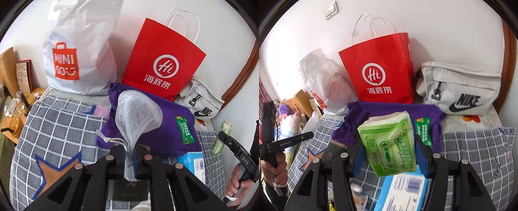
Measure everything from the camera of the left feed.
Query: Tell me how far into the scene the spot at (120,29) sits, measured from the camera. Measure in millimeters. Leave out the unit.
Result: 262
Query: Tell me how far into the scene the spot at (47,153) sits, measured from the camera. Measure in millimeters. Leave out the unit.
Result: 164
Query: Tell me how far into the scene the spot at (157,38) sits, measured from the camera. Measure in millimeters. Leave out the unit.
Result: 204
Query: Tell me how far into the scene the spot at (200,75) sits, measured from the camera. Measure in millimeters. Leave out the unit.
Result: 390
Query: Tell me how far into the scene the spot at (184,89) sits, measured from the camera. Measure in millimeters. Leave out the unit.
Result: 373
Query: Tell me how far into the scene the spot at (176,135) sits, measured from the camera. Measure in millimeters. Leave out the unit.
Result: 323
